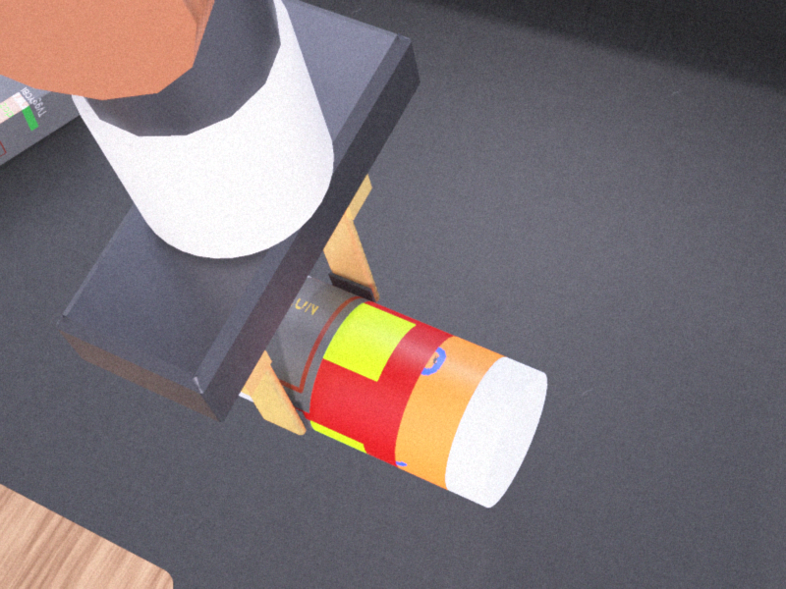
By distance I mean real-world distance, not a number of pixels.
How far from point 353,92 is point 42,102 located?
0.470m

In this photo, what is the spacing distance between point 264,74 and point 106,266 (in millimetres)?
91

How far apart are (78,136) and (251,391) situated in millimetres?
458

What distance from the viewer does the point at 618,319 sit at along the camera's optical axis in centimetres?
82.0

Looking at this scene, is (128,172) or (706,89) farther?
(706,89)

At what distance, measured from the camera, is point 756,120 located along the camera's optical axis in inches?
34.46

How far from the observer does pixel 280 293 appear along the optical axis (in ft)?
1.390

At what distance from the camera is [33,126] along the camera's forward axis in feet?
2.850

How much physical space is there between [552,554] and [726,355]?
0.152 m

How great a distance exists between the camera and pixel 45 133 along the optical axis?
882 millimetres

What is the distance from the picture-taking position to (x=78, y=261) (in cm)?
84.6

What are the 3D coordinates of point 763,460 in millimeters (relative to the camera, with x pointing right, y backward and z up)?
(200, -781, -90)

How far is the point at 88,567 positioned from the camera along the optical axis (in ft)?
2.510

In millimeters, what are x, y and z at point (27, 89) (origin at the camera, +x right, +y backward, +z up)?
(-216, -855, 121)

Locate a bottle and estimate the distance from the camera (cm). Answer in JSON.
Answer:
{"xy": [407, 391], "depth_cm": 50.9}

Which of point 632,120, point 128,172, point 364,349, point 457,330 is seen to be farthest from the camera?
point 632,120

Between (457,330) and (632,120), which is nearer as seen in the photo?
(457,330)

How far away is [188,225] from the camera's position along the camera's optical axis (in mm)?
396
